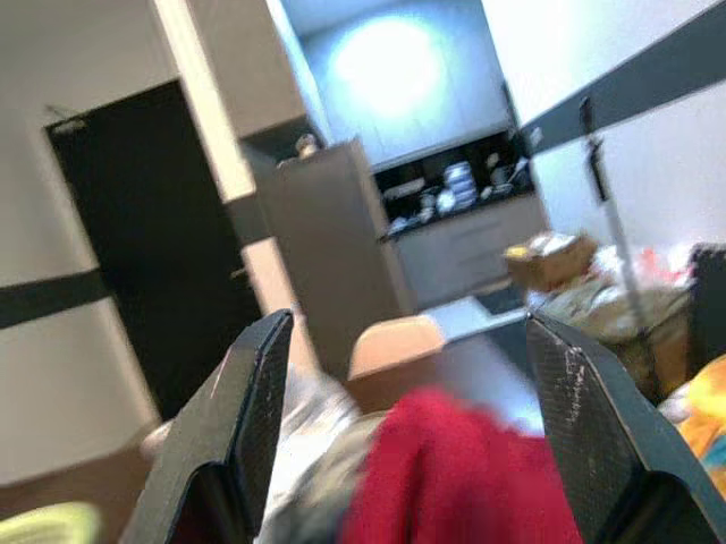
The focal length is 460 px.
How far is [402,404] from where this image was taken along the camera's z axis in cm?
29.2

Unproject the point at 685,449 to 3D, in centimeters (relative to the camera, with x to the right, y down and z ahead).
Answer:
(4.9, 2.8, 6.9)

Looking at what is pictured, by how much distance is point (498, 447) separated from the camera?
25.6cm

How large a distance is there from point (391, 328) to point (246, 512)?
0.857 m

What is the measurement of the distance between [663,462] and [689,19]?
1.466 metres

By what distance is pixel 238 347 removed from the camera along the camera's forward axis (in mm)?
91

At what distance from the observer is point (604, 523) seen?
7.8 centimetres

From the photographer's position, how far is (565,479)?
0.088 metres

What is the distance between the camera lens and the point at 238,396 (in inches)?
3.06

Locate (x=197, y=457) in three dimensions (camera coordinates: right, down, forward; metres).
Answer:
(-0.024, 0.029, 0.068)

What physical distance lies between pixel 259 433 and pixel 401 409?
8.60 inches

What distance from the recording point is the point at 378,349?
940mm

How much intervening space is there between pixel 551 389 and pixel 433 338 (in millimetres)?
811

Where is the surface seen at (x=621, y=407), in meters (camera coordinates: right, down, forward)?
(0.043, 0.023, 0.075)

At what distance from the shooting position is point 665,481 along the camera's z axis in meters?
0.067

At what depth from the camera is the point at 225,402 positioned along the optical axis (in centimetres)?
7.7

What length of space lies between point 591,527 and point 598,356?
31 mm
